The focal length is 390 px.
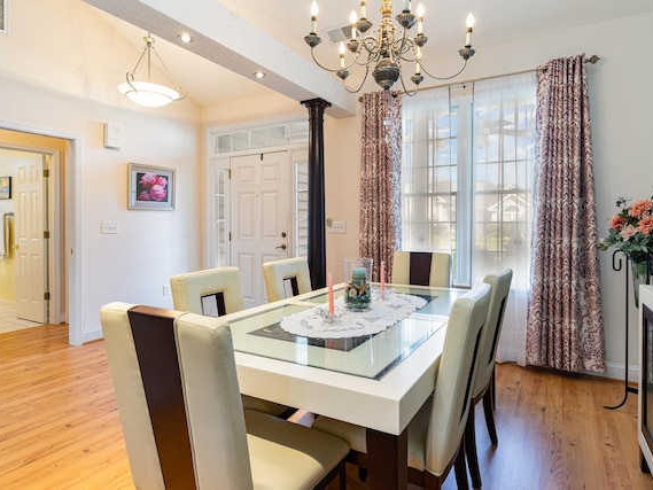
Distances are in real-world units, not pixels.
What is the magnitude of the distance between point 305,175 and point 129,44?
2.38m

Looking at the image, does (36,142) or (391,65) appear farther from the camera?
(36,142)

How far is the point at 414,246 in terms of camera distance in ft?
12.0

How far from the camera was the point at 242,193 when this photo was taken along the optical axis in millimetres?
4892

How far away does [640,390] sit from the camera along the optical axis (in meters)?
1.88

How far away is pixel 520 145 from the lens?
3.17m

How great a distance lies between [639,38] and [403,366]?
10.7 ft

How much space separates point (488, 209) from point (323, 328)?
7.72 feet

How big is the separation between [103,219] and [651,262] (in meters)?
4.67

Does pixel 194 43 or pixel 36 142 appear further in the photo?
pixel 36 142

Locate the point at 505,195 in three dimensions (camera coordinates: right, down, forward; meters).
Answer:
(1.51, -0.42, 3.25)

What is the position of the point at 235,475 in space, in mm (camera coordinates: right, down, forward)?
(-215, 547, 917)

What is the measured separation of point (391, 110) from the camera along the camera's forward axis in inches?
143

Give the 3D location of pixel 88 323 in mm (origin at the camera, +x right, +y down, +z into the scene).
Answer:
(-2408, 792, 3932)

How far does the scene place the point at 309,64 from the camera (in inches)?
131

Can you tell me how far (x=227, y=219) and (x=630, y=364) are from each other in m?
4.36

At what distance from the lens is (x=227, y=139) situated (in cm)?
504

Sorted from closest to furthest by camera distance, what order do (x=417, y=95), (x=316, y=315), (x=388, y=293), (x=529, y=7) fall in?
(x=316, y=315) < (x=388, y=293) < (x=529, y=7) < (x=417, y=95)

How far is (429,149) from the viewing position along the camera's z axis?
140 inches

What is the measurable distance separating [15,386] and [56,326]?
77.9 inches

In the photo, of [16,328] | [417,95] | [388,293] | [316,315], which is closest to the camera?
[316,315]

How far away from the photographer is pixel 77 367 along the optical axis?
323 cm
